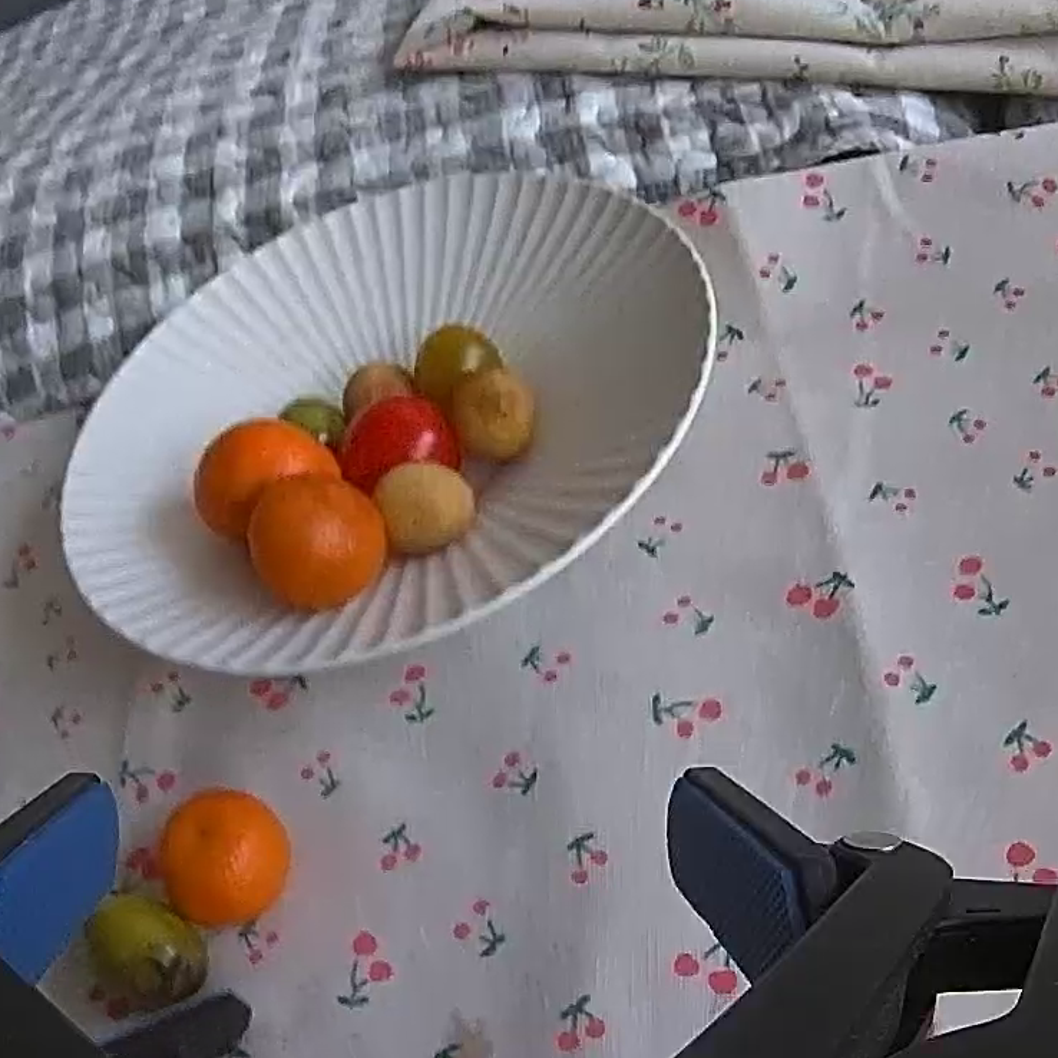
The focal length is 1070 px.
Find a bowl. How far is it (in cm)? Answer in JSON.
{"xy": [136, 458], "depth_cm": 36.0}
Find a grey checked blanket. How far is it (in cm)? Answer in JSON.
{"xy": [105, 171], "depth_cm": 46.5}
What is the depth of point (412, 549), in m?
0.29
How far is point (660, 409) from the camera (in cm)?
27.9
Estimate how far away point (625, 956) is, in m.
0.22
